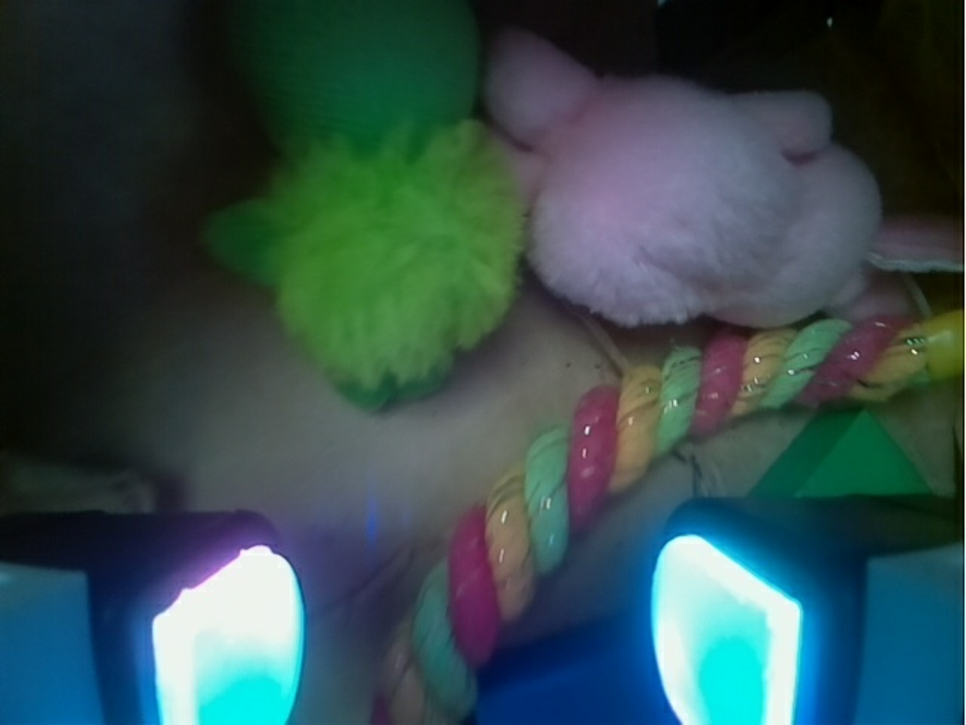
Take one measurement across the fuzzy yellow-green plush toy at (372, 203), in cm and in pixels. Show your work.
Physical size ≈ 4.3 cm
Opposite edges: (240, 203), (518, 203)
Apparent size = 518 - 240 = 278 px
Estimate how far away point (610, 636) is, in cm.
9.6
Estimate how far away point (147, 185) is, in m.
0.086
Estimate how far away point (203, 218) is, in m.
0.096
